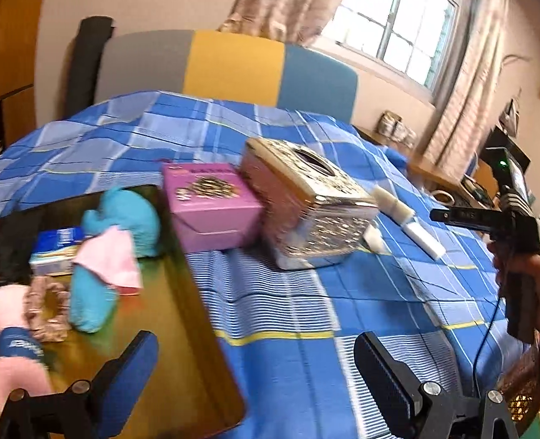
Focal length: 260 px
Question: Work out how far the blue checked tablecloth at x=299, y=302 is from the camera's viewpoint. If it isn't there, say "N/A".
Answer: ~10.1 inches

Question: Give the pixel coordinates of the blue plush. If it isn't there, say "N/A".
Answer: x=124, y=223

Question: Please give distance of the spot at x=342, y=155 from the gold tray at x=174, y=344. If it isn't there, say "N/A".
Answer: ~27.1 inches

